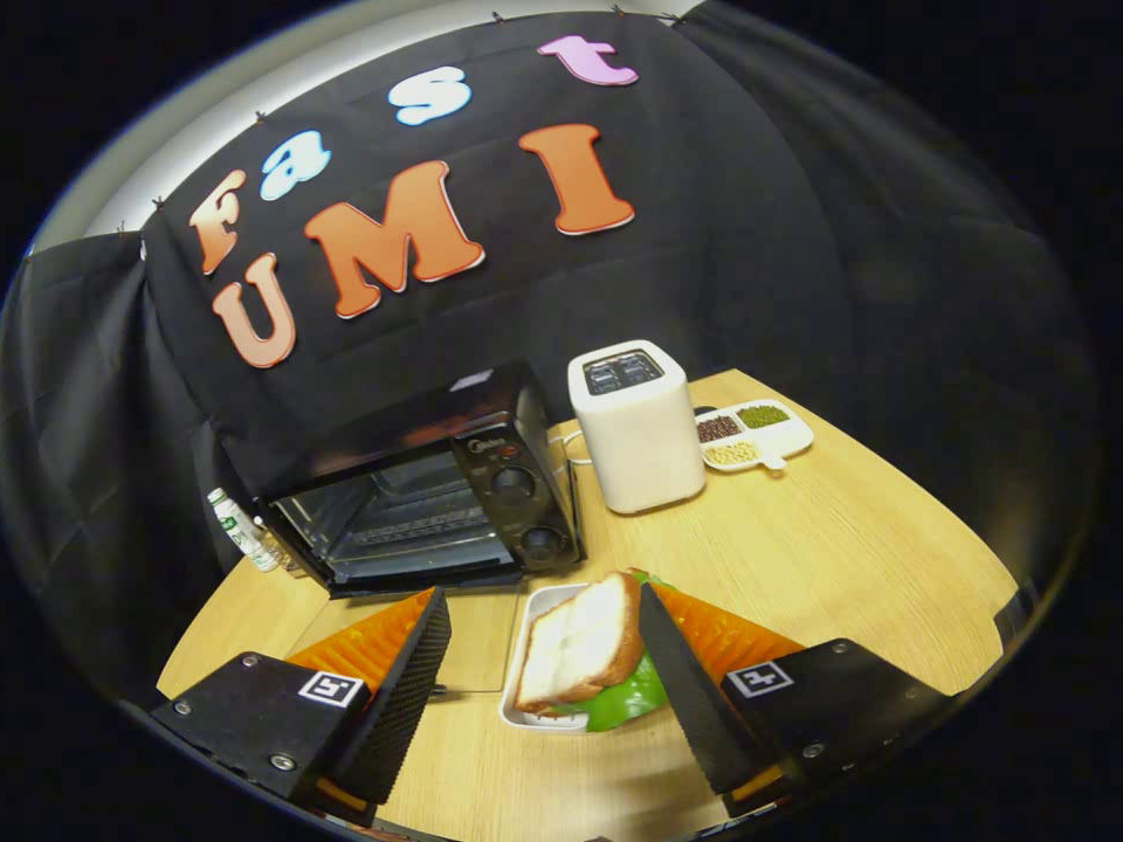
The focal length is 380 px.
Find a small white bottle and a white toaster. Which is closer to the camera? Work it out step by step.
Small white bottle: pixel (239, 529), depth ≈ 46.8 cm
White toaster: pixel (635, 426), depth ≈ 34.0 cm
Depths: 34.0 < 46.8
Closer to the camera: white toaster
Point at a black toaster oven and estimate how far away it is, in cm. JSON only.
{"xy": [425, 491], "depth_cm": 50.5}
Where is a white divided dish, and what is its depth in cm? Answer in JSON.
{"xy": [755, 435], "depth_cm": 40.4}
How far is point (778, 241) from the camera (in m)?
0.557
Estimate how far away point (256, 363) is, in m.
0.739
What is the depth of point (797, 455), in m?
0.369
